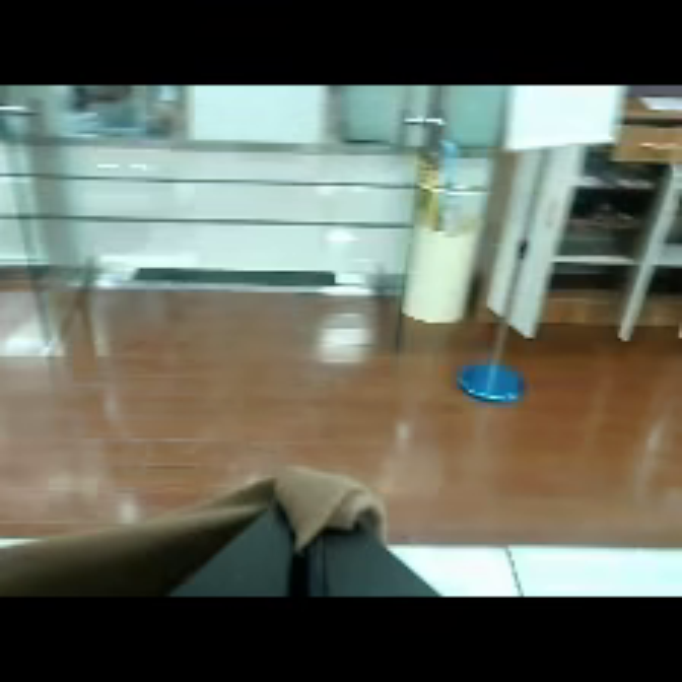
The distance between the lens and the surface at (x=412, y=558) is 35.6 inches.
